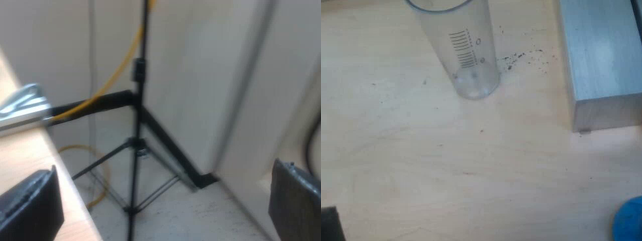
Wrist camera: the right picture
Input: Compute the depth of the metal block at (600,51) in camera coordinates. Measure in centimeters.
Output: 27.9
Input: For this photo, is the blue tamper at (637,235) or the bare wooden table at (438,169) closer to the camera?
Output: blue tamper
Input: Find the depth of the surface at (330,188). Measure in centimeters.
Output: 32.3
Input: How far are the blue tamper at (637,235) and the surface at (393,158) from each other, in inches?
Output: 7.6
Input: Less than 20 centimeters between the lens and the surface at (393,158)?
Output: no
